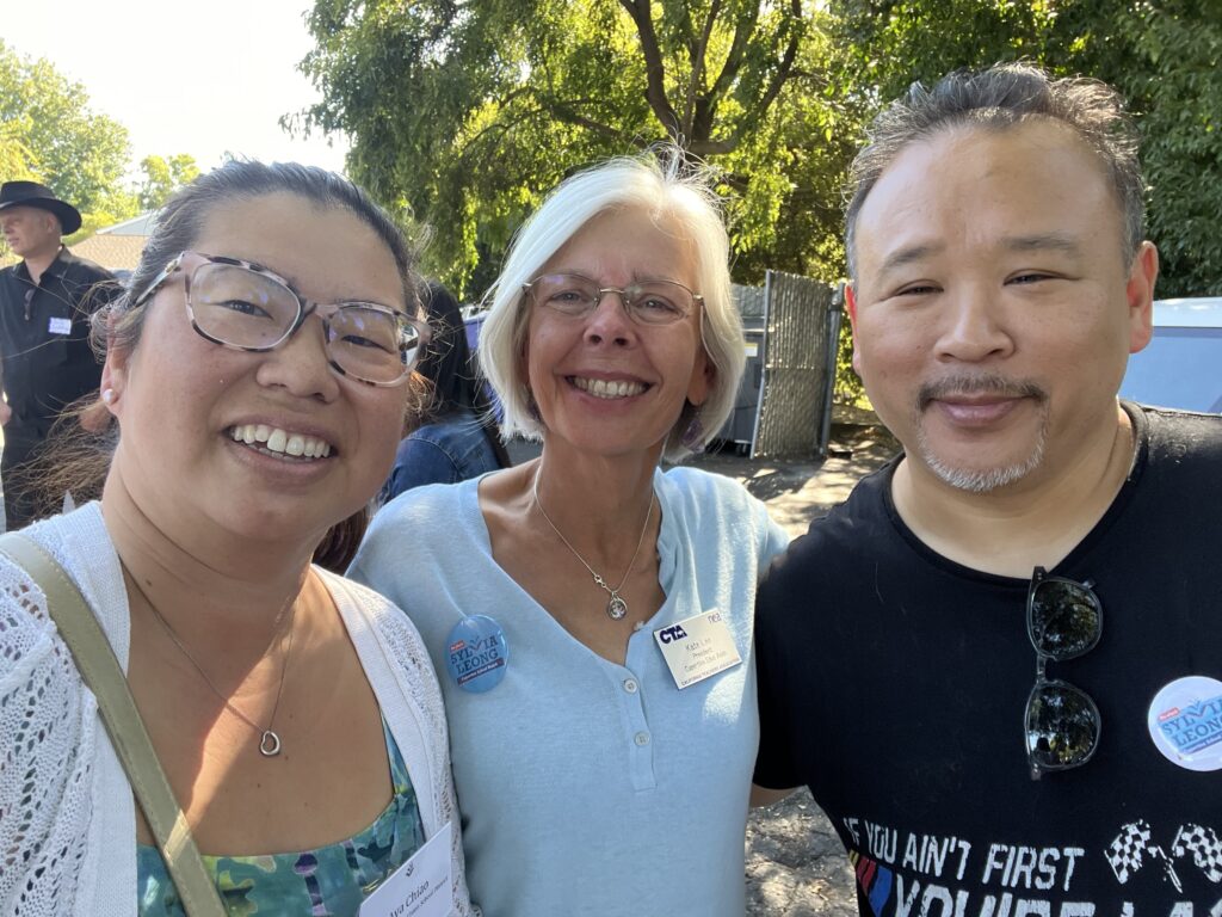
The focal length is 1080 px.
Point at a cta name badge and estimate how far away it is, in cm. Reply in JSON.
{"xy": [698, 648], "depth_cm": 83.5}
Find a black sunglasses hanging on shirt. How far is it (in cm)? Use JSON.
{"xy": [1054, 697], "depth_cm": 69.7}
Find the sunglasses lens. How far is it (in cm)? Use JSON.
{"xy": [1060, 726], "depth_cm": 69.0}
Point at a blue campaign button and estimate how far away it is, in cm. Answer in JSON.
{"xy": [476, 653], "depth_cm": 79.7}
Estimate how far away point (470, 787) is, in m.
0.76
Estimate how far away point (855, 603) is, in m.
0.79
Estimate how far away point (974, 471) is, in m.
0.73
